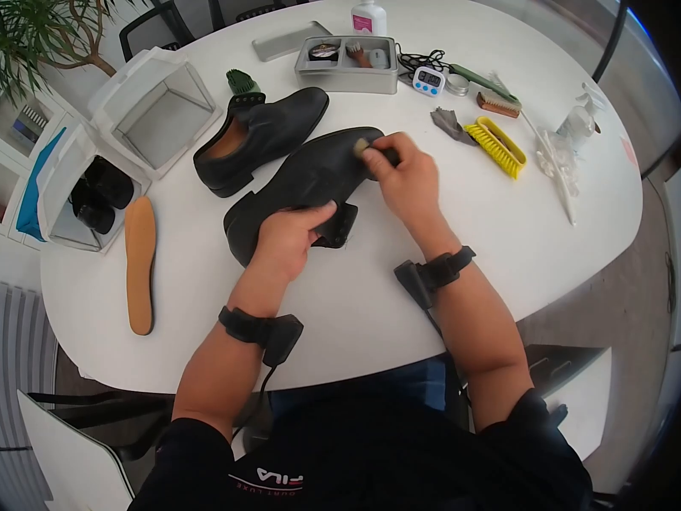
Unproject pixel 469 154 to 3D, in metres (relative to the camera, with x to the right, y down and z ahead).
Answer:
(0.241, -0.179, 0.413)

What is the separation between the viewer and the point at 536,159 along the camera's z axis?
1.310 feet

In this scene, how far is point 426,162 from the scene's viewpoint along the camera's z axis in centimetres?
29.1

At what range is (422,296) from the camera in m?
0.338

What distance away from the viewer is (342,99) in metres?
0.459

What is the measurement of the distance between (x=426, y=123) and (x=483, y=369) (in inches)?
16.90

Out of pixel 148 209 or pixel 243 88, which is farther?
pixel 243 88

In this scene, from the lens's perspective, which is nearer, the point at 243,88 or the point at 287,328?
the point at 287,328

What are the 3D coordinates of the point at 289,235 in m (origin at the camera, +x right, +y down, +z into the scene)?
(-0.059, -0.024, 0.300)

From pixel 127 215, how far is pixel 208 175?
0.792ft

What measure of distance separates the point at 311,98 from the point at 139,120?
21.77 inches

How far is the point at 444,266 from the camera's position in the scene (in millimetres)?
302

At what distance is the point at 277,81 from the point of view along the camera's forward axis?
50.3 cm

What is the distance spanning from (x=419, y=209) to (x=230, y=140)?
12.85 inches

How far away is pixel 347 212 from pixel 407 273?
0.123 meters

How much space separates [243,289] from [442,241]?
0.248 m

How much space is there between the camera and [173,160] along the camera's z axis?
1.491 ft

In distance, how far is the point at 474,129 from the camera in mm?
411

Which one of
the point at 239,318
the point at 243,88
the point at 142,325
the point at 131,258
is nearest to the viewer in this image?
the point at 239,318

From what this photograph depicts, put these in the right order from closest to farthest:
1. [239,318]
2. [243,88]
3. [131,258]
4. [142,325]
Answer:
1. [239,318]
2. [142,325]
3. [131,258]
4. [243,88]

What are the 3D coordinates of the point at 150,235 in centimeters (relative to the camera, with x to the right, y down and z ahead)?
(-36.9, -3.7, 41.1)

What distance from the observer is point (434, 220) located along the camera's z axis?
0.993 ft
